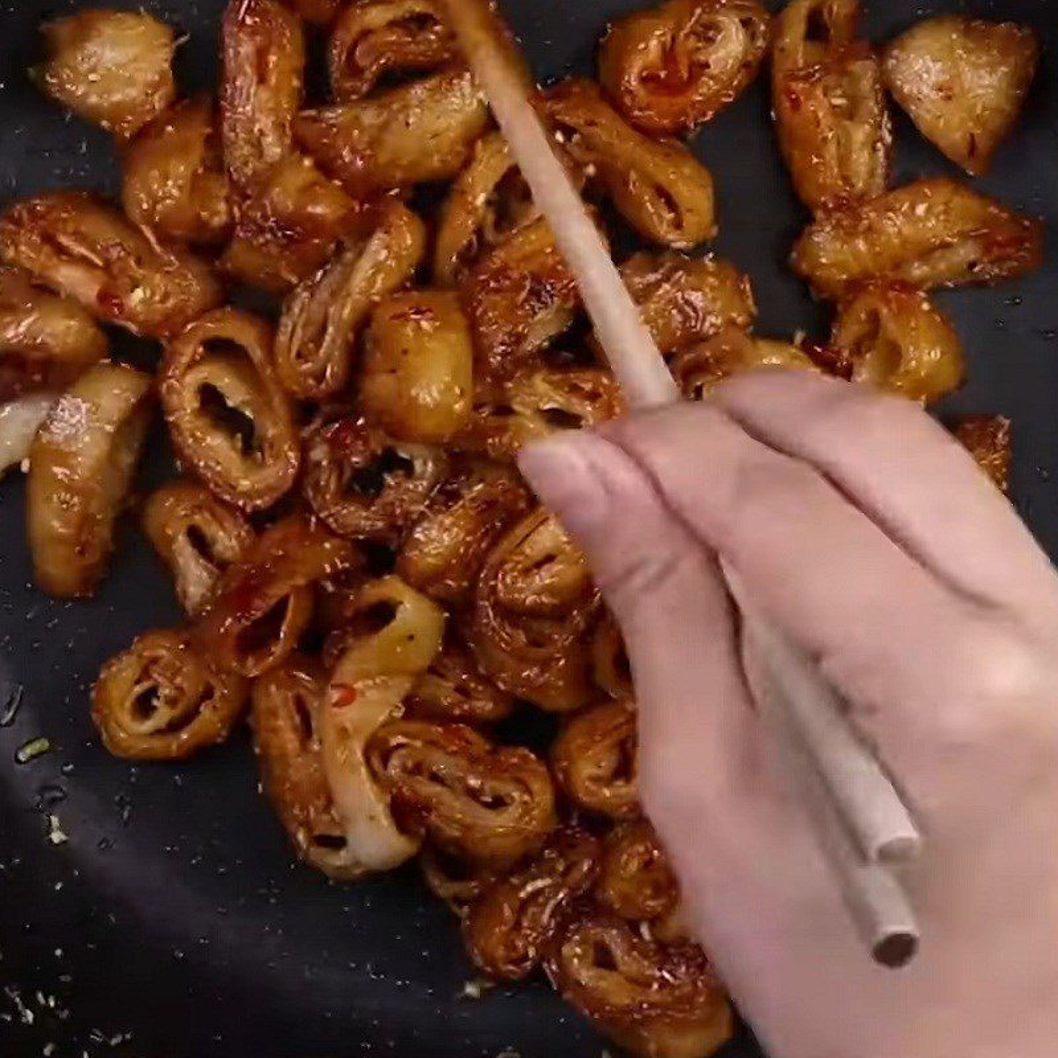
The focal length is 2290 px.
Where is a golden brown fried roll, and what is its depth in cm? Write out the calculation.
Pixel: (368, 709)
Endpoints: (357, 868), (392, 577)
Size in the image = √((392 − 357)² + (868 − 577)²) = 293 px
Actual size ≈ 5.2 cm
Depth = focal length × actual size / size in the image = 2290 × 5.2 / 293 = 40.6 cm
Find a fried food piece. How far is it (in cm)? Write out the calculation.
Pixel: (921, 241)
Endpoints: (794, 249), (1042, 230)
Size in the image = √((1042 − 794)² + (249 − 230)²) = 249 px
Actual size ≈ 4.5 cm
Depth = focal length × actual size / size in the image = 2290 × 4.5 / 249 = 41.4 cm
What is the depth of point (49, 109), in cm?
42.8
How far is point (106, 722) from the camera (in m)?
0.414
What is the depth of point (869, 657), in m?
0.282
